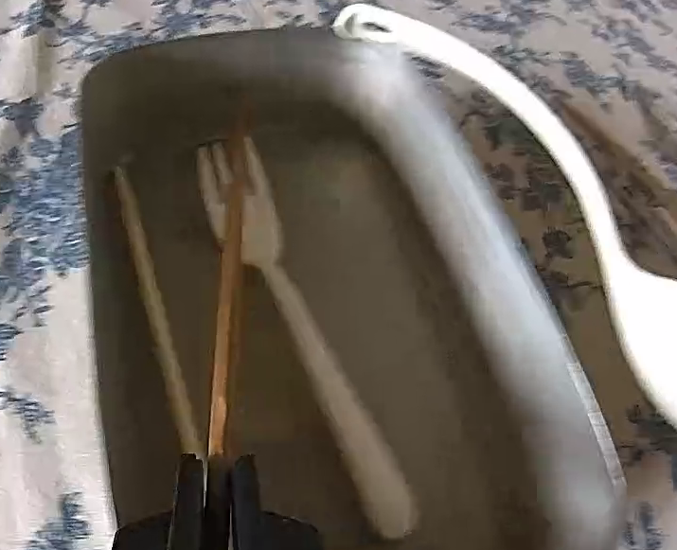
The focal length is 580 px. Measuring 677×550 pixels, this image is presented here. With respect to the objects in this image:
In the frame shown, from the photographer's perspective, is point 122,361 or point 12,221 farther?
point 12,221

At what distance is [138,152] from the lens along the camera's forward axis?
0.22m

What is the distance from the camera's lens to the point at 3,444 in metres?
0.16

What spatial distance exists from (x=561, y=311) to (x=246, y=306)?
12.6 cm

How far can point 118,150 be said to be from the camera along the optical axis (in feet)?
0.71

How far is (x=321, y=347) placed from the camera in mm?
197

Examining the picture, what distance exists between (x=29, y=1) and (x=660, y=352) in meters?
0.37

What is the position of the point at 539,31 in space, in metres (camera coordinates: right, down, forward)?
(0.141, -0.163, 0.355)

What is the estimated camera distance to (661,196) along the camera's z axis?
0.925ft

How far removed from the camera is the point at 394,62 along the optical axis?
21.8 cm

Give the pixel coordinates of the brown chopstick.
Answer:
[224,338]

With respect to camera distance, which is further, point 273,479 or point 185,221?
point 185,221

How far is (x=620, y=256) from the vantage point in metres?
0.12

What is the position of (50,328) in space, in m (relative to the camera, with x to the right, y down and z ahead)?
(-0.100, 0.018, 0.185)

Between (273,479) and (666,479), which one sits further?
(666,479)

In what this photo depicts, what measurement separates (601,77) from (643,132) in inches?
1.97

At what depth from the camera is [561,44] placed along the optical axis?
13.81 inches

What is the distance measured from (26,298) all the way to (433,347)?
148 mm
